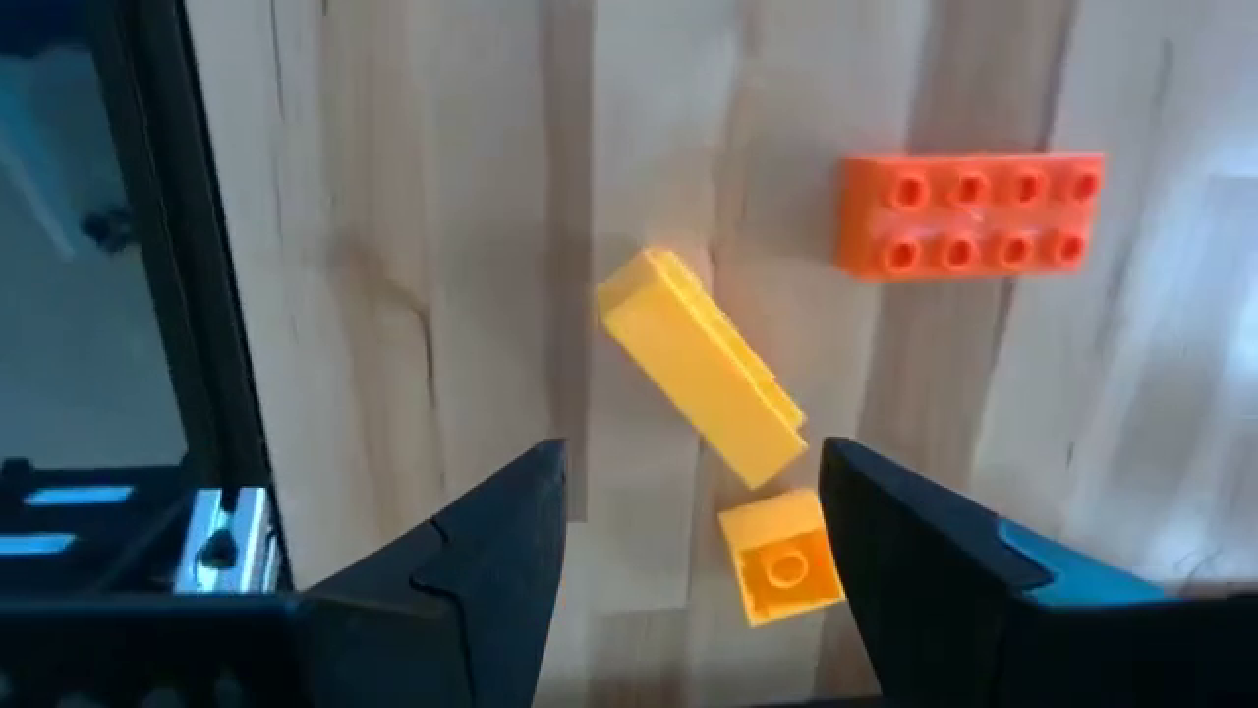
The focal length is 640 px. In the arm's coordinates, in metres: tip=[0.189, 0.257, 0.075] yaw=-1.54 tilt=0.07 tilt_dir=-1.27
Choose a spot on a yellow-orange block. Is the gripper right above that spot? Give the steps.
Yellow-orange block: pixel (665, 323)
Where the gripper would land: (667, 353)
Error right in the picture ≈ -0.001 m
Error up in the picture ≈ 0.009 m
Picture right, in the arm's axes = (cos(yaw), sin(yaw)) = (cos(-1.54), sin(-1.54)) = (0.031, -1.000)
Picture up, in the arm's axes = (-sin(yaw), cos(yaw)) = (1.000, 0.031)
Move = error right × picture right + error up × picture up = -0.001 × (0.031, -1.000) + 0.009 × (1.000, 0.031) = (0.009, 0.001) m
Goal = tip + move = (0.189, 0.257) + (0.009, 0.001) = (0.198, 0.258) m
Length of the move = √(0.009² + 0.001²) = 0.009 m
Lined up (within 0.02 m)? 0.009 < 0.02, so yes
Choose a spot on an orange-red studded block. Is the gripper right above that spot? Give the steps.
Orange-red studded block: pixel (972, 215)
Where the gripper would land: (667, 353)
Error right in the picture ≈ 0.080 m
Error up in the picture ≈ 0.034 m
Picture right, in the arm's axes = (cos(yaw), sin(yaw)) = (cos(-1.54), sin(-1.54)) = (0.031, -1.000)
Picture up, in the arm's axes = (-sin(yaw), cos(yaw)) = (1.000, 0.031)
Move = error right × picture right + error up × picture up = 0.080 × (0.031, -1.000) + 0.034 × (1.000, 0.031) = (0.036, -0.079) m
Goal = tip + move = (0.189, 0.257) + (0.036, -0.079) = (0.225, 0.178) m
Length of the move = √(0.036² + (-0.079)²) = 0.087 m
Lined up (within 0.02 m)? 0.087 ≥ 0.02, so no
